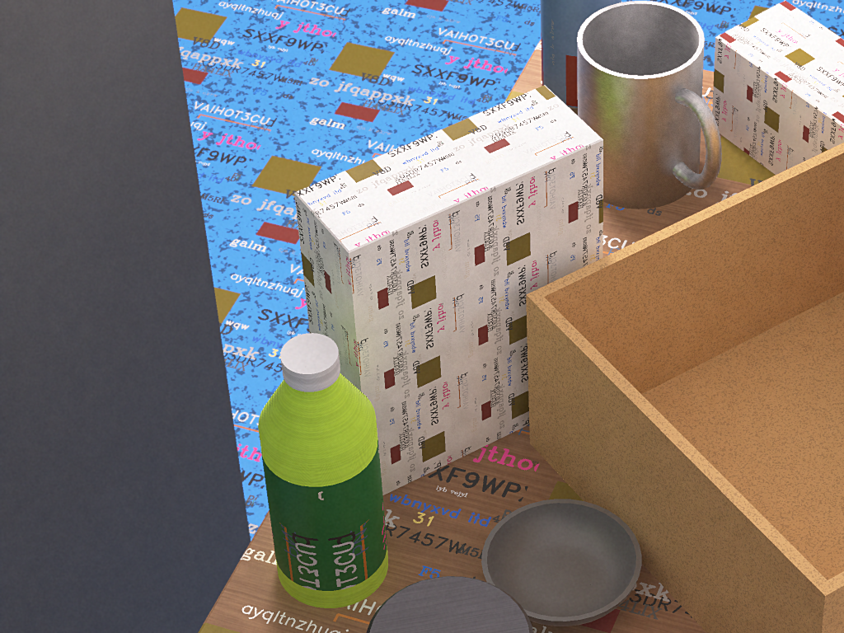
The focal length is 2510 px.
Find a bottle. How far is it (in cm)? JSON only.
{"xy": [323, 479], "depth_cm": 131.3}
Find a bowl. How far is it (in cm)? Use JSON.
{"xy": [563, 560], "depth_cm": 139.8}
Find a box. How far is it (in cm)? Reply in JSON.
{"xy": [450, 271], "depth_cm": 135.9}
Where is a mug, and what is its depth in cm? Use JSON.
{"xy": [647, 106], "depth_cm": 155.2}
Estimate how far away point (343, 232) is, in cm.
131.7
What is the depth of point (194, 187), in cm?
199.3
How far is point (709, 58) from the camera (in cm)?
302.2
